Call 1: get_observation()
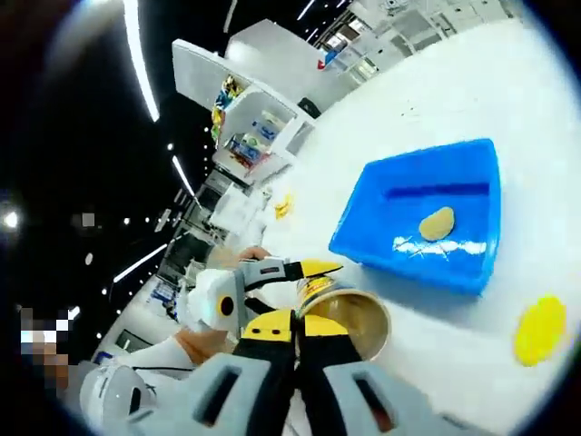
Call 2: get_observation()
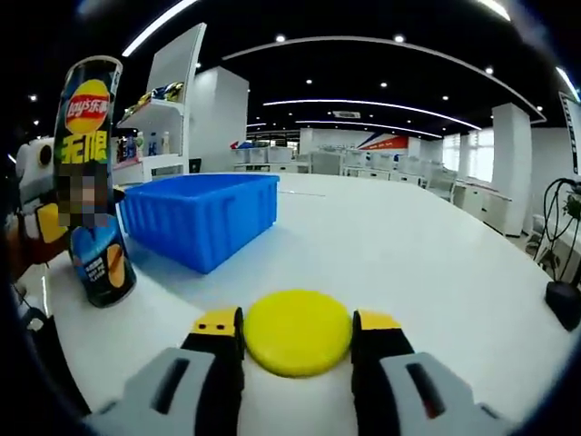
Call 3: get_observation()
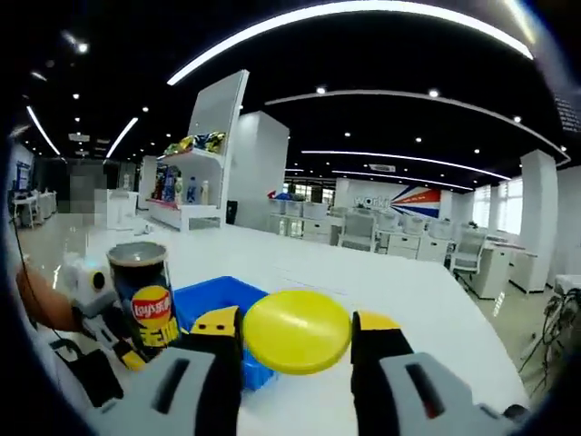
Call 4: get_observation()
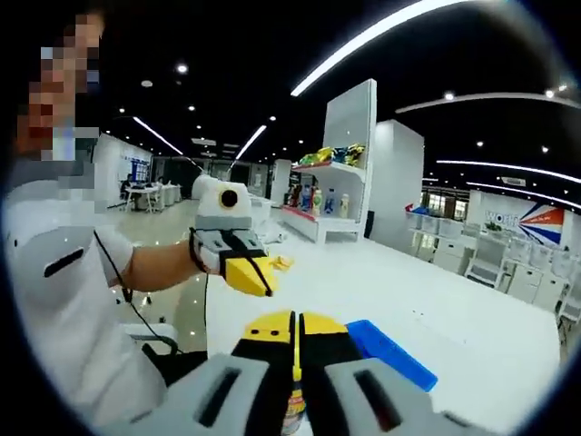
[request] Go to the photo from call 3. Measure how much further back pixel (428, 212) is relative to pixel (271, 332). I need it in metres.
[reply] Approximately 4.968 meters.
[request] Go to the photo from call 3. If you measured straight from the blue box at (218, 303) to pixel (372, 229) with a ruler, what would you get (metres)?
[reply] Approximately 2.141 meters.
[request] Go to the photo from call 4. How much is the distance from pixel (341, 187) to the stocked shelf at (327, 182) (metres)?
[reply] Approximately 0.184 meters.
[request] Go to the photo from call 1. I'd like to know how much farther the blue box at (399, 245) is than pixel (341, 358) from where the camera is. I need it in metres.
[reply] Approximately 0.201 meters.
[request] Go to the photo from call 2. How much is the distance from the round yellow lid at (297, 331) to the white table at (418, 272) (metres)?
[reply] Approximately 0.146 meters.
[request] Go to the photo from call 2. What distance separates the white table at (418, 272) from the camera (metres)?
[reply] Approximately 0.166 meters.
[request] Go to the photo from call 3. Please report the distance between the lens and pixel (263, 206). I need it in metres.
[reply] Approximately 3.148 meters.
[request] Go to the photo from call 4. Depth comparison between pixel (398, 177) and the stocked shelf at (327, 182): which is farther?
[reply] Pixel (398, 177).
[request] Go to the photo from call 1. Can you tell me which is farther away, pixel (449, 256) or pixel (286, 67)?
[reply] Pixel (286, 67).
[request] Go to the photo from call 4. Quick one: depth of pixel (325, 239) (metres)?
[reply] Approximately 1.352 meters.
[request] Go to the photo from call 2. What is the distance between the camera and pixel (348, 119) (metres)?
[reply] Approximately 5.176 meters.
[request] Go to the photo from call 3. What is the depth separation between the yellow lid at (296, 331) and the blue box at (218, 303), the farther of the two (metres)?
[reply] Approximately 0.297 meters.
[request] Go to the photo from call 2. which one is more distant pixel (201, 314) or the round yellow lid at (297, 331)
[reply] Pixel (201, 314).
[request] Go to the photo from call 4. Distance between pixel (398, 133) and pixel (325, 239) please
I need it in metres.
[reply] Approximately 2.560 meters.
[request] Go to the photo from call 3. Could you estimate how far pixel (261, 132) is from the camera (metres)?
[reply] Approximately 3.049 meters.
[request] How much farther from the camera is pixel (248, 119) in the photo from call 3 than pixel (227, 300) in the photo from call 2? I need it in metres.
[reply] 2.857 meters.
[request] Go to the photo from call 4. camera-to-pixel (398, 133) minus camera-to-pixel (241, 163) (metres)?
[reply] Approximately -3.204 meters.
